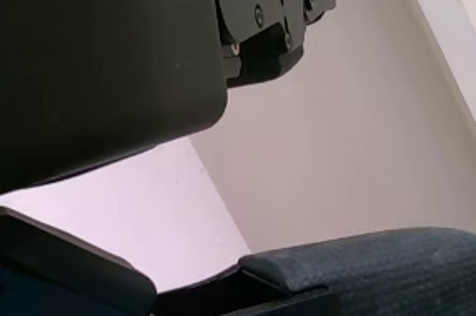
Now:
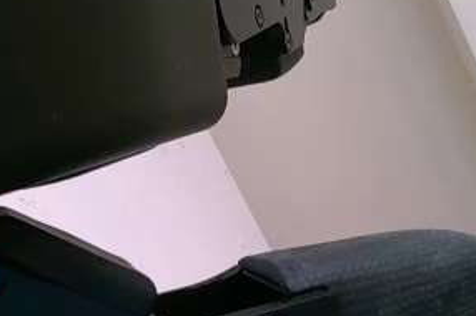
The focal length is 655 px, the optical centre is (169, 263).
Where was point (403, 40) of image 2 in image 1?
[376, 40]
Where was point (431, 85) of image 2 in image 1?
[404, 84]
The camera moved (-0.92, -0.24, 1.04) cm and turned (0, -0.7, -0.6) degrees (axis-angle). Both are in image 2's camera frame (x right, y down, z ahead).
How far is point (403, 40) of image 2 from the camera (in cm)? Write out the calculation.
Same point in image 1: (376, 40)
Lens distortion: small
Without the rotation = (376, 40) rotated by (0, 0.7, 0.6) degrees = (387, 41)
Parallax in x = 387 - 403 = -16 px
Pixels from centre = 387 - 169 = 218 px
Depth = (focal length × move right - pixels from centre × move ahead) / parallax = (655 × (-0.92) - 218 × 1.04) / (-16) = (-602.6 - 226.72) / (-16) = -829.32 / (-16) = 51.8 cm
